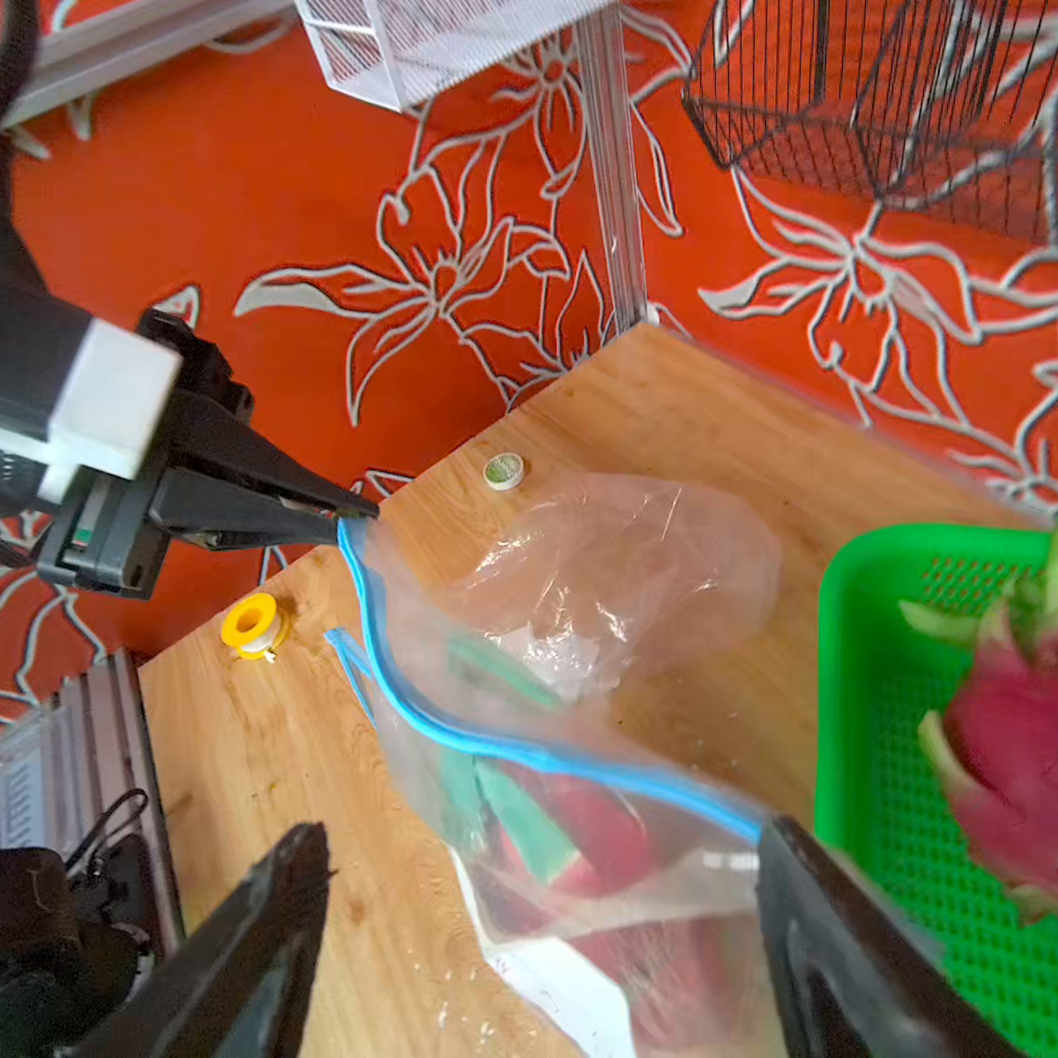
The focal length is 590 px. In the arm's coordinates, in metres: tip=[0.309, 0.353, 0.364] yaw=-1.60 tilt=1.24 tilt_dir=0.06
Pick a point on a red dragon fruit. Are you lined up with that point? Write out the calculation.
Red dragon fruit: pixel (1040, 751)
Going straight down, the gripper lands at: (701, 1051)
Gap right in the image ~ 0.203 m
Gap up in the image ~ 0.108 m
Image right, in the arm's axes = (cos(yaw), sin(yaw)) = (cos(-1.60), sin(-1.60)) = (-0.029, -1.000)
Image up, in the arm's axes = (-sin(yaw), cos(yaw)) = (1.000, -0.029)
Move = gap right * image right + gap up * image up = 0.203 * (-0.029, -1.000) + 0.108 * (1.000, -0.029) = (0.102, -0.206) m
Target = tip + move = (0.309, 0.353) + (0.102, -0.206) = (0.411, 0.147) m
Distance to move = sqrt(0.102**2 + (-0.206)**2) = 0.230 m
Lined up (within 0.02 m)? 0.230 >= 0.02, so no
